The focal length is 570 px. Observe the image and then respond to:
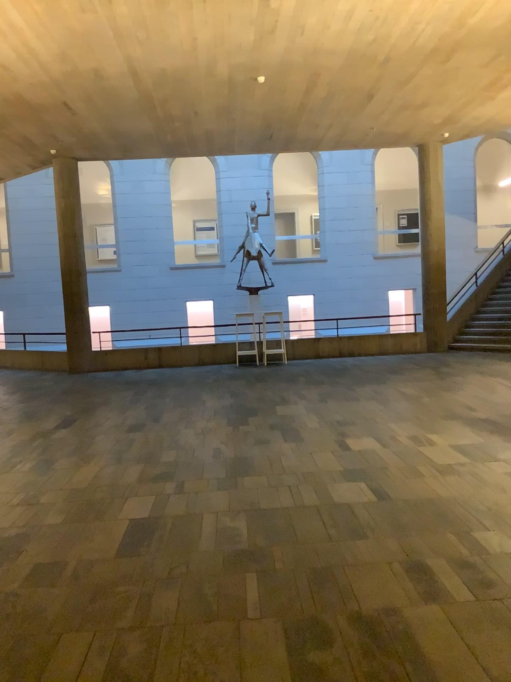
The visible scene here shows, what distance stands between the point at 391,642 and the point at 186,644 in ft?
2.96

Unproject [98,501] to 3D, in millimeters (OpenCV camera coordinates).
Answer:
(-1188, 1274, 4309)

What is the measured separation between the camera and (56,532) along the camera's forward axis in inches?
148

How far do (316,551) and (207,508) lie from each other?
3.35 feet

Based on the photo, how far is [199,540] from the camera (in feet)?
11.6

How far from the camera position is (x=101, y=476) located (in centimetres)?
488

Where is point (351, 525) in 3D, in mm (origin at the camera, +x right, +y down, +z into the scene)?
(632, 1246, 3686)

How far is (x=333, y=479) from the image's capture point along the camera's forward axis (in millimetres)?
4570

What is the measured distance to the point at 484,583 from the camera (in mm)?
2912

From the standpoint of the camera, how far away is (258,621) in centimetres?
267

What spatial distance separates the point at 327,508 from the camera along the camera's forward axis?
397cm

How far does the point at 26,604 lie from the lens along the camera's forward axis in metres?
2.88

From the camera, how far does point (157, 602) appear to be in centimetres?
287

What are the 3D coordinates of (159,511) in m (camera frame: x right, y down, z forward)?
(-0.68, 1.27, 4.05)
